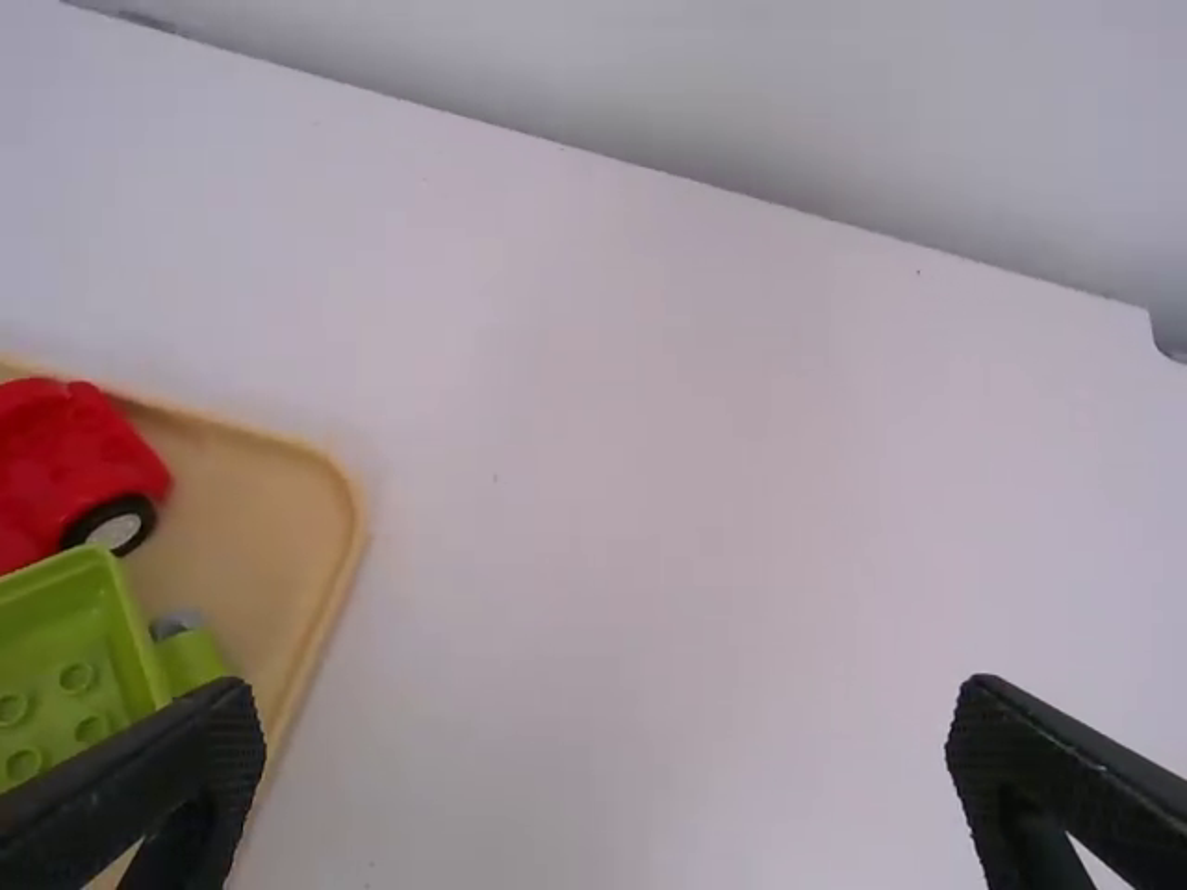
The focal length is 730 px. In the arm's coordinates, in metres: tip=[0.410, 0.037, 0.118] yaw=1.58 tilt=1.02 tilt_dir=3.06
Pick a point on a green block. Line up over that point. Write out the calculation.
Green block: at (65, 679)
Where the gripper would land: (543, 821)
Error right in the picture ≈ -0.137 m
Error up in the picture ≈ 0.031 m
Picture right, in the arm's axes = (cos(yaw), sin(yaw)) = (cos(1.58), sin(1.58)) = (-0.009, 1.000)
Picture up, in the arm's axes = (-sin(yaw), cos(yaw)) = (-1.000, -0.009)
Move = error right × picture right + error up × picture up = -0.137 × (-0.009, 1.000) + 0.031 × (-1.000, -0.009) = (-0.030, -0.137) m
Target = tip + move = (0.410, 0.037) + (-0.030, -0.137) = (0.380, -0.100) m
Distance to move = √((-0.030)² + (-0.137)²) = 0.140 m
Lined up to begin with (within 0.02 m)? 0.140 ≥ 0.02, so no
